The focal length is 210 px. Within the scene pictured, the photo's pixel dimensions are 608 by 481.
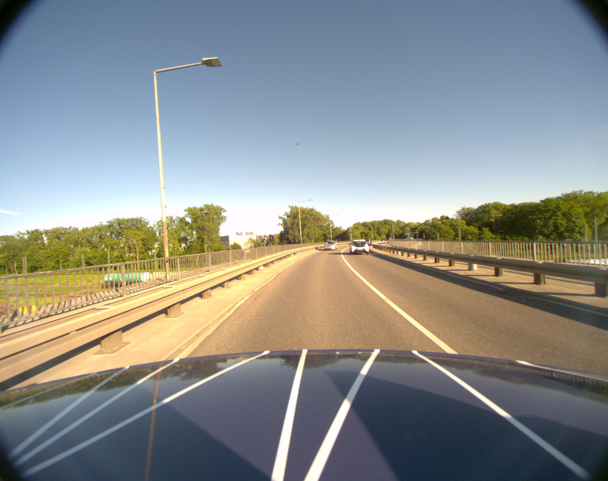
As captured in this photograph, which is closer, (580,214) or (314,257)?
(314,257)

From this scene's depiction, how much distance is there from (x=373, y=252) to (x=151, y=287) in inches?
780

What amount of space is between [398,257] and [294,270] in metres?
8.32

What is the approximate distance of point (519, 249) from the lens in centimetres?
953

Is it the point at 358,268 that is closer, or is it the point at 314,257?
the point at 358,268

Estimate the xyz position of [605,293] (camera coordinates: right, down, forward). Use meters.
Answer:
(6.45, 1.08, 4.58)

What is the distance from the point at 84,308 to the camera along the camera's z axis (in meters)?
5.12

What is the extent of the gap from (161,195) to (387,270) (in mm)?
10465

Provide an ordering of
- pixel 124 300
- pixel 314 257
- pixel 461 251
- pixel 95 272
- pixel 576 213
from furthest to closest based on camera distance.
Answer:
pixel 576 213
pixel 314 257
pixel 461 251
pixel 124 300
pixel 95 272

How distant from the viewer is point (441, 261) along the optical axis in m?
12.3

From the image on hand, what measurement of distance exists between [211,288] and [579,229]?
126m

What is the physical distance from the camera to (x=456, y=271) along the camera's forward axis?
30.3 ft

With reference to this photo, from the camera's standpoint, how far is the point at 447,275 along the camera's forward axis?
8.76 metres

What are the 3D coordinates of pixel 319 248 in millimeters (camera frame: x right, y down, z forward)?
(2264, 892, 33769)

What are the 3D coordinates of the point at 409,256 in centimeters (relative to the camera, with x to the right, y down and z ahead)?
(743, 93, 1519)

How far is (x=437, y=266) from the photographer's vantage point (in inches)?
422

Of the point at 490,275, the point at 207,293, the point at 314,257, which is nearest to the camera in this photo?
the point at 207,293

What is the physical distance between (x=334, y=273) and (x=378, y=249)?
18958 mm

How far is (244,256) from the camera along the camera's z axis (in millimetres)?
15826

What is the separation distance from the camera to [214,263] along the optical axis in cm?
1156

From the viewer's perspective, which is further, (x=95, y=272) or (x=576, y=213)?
(x=576, y=213)

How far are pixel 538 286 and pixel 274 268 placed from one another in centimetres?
1038

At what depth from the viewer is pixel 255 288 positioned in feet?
24.5
